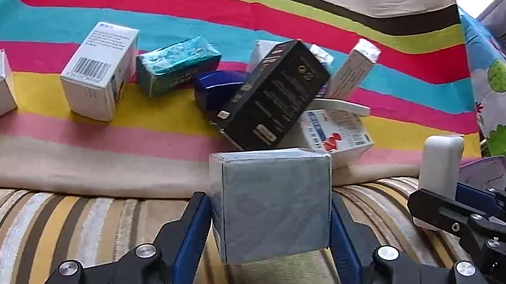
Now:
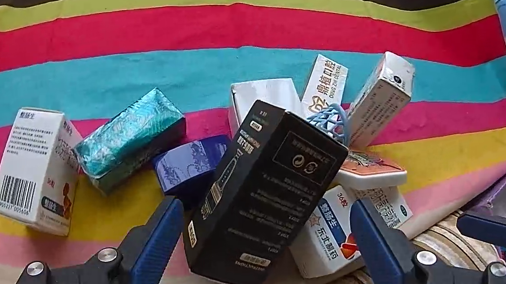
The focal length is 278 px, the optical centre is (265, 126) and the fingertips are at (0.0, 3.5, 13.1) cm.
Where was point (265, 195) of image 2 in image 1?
[280, 84]
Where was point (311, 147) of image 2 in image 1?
[310, 64]
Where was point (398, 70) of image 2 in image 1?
[370, 49]
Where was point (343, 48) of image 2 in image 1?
[334, 48]
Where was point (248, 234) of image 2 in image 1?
[266, 109]
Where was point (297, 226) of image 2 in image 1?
[296, 115]
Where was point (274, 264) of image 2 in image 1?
[277, 142]
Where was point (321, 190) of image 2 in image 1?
[313, 94]
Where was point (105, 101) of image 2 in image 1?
[155, 42]
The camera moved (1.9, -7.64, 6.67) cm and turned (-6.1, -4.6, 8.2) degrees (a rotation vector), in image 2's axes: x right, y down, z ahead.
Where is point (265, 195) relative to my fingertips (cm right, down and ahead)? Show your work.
Match in image 1: (280, 84)
Lens distortion: small
Corrected for the turn = (280, 84) rotated by (6.1, 4.6, -8.2) degrees = (295, 49)
Shift in y = 49 - 195 = -146 px
Pixels from centre = 49 - 126 = -77 px
Depth = (focal length * move down - pixels from centre * move ahead) / shift = (278 * (-7.64) - (-77) * 6.67) / (-146) = (-2123.92 - (-513.59)) / (-146) = -1610.33 / (-146) = 11.0 cm
Right of the camera = (x - centre x) * depth / focal length = (265 - 265) * 11.0 / 278 = 0.0 cm
Down from the camera = (y - centre y) * depth / focal length = (195 - 126) * 11.0 / 278 = 2.7 cm
Offset = (right, down, depth) - fingertips = (0.0, 2.7, 11.0) - (0.0, 3.5, 13.1) = (0.0, -0.8, -2.1) cm
Would the fingertips close on that exact spot? maybe
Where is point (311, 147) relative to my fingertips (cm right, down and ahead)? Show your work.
Match in image 1: (310, 64)
Lens distortion: small
Corrected for the turn = (310, 64) rotated by (6.1, 4.6, -8.2) degrees = (323, 23)
Shift in y = 23 - 147 = -124 px
Pixels from centre = 23 - 126 = -103 px
Depth = (focal length * move down - pixels from centre * move ahead) / shift = (278 * (-7.64) - (-103) * 6.67) / (-124) = (-2123.92 - (-687.01)) / (-124) = -1436.91 / (-124) = 11.6 cm
Right of the camera = (x - centre x) * depth / focal length = (311 - 265) * 11.6 / 278 = 1.9 cm
Down from the camera = (y - centre y) * depth / focal length = (147 - 126) * 11.6 / 278 = 0.9 cm
Offset = (right, down, depth) - fingertips = (1.9, 0.9, 11.6) - (0.0, 3.5, 13.1) = (1.9, -2.6, -1.5) cm
Would the fingertips close on that exact spot? no
